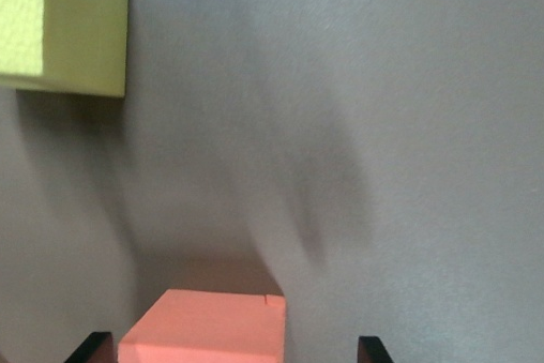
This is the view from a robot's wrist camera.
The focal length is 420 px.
Operator: Sweeping the orange block @ 200,361 closer to the yellow block @ 17,13: fingers go on which side of the orange block @ 200,361, right or left, in the camera view?
Robot: right
Operator: Splitting the picture with one vertical line so the orange block @ 200,361 and the yellow block @ 17,13 land on different sides, which side gets the yellow block @ 17,13: right or left?
Robot: left
